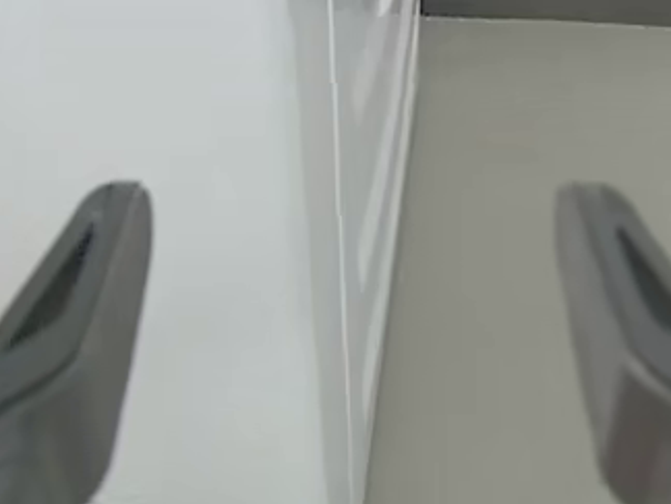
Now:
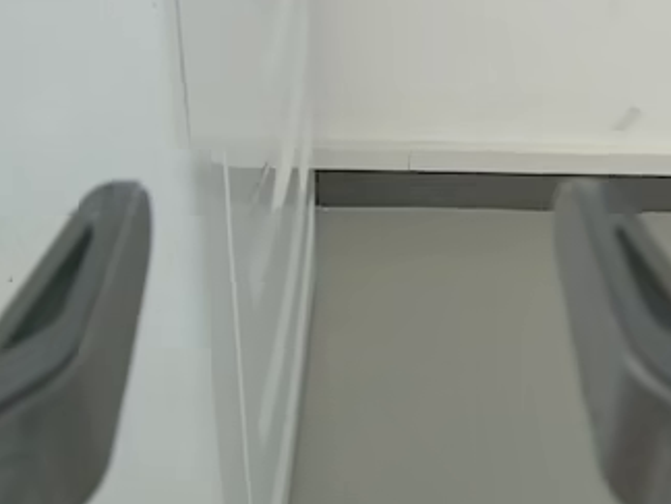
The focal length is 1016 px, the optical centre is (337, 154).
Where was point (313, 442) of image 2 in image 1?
[412, 277]
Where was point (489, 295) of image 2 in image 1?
[614, 120]
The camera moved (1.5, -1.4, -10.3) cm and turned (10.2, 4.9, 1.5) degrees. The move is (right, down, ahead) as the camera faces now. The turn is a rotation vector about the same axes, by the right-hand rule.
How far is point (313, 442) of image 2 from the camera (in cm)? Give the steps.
Same point in image 1: (412, 277)
Lens distortion: small
With the camera's turn undone = (412, 277) rotated by (-10.2, -4.9, -1.5) degrees = (332, 465)
Parallax in y = 465 - 442 = 23 px
Pixels from centre = 465 - 154 = 311 px
Depth = (focal length * move down - pixels from centre * move ahead) / parallax = (1016 * (-1.4) - 311 * (-10.3)) / 23 = (-1422.4 - (-3203.3)) / 23 = 1780.9 / 23 = 77.4 cm
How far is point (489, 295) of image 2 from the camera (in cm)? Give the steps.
Same point in image 1: (614, 120)
Lens distortion: small
With the camera's turn undone = (614, 120) rotated by (-10.2, -4.9, -1.5) degrees = (526, 295)
Parallax in x = 526 - 489 = 37 px
Pixels from centre = 526 - 337 = 189 px
Depth = (focal length * move right - pixels from centre * move ahead) / parallax = (1016 * 1.5 - 189 * (-10.3)) / 37 = (1524 - (-1946.7)) / 37 = 3470.7 / 37 = 93.8 cm
